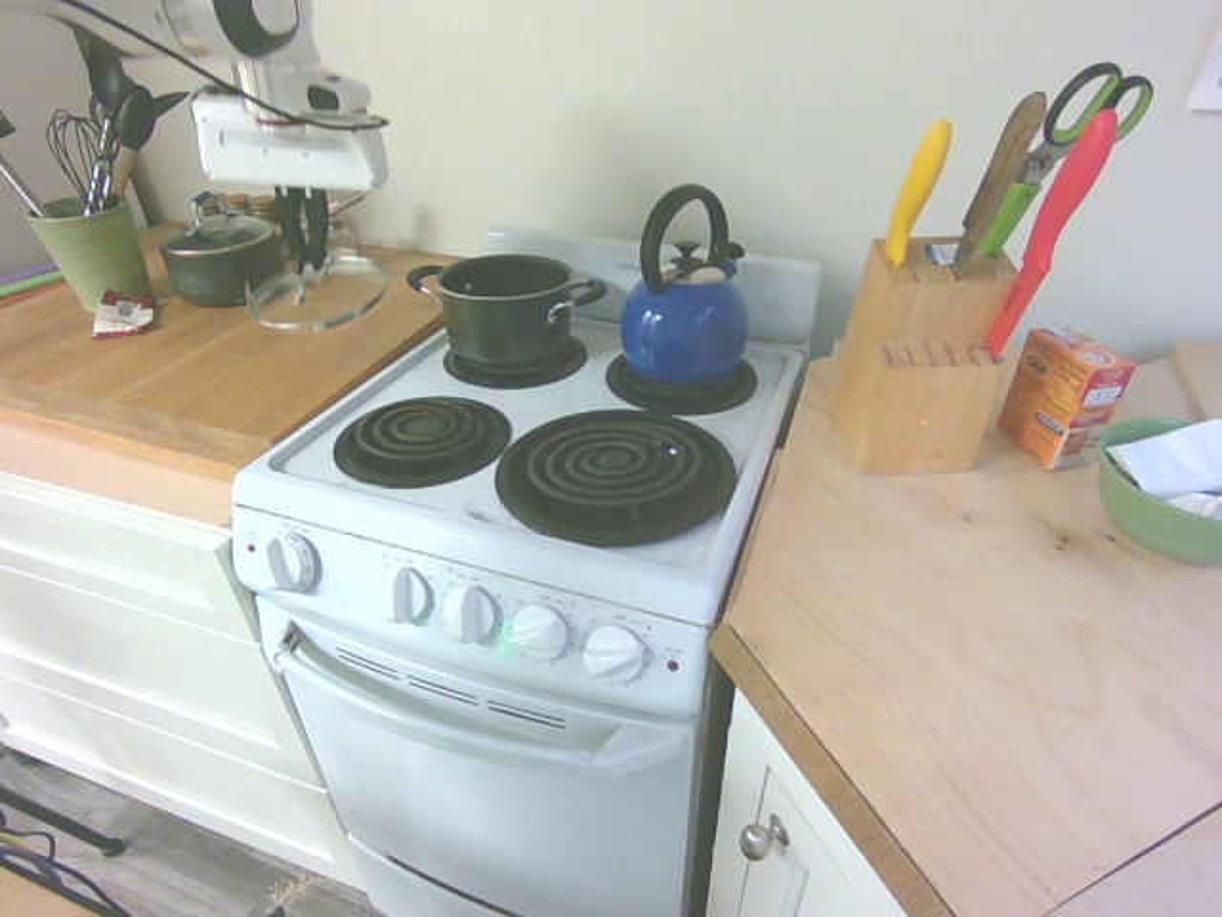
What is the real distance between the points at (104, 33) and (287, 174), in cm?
19.3
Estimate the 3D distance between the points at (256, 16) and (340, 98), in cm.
11.1
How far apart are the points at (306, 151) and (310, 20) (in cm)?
12.4
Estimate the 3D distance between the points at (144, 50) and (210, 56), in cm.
6.0
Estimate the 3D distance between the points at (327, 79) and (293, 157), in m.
0.090
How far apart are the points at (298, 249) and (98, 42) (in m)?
0.253
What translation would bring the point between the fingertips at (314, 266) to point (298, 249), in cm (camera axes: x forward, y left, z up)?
-2.1, 0.9, 1.4
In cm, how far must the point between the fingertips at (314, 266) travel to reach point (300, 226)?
5.1
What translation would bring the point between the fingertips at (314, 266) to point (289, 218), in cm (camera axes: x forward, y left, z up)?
-3.9, 1.2, 4.4
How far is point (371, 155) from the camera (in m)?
0.777
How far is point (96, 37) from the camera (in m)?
0.648
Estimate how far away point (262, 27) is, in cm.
64.5
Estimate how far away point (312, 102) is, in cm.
74.3
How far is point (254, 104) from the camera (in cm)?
74.3
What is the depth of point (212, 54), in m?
0.659
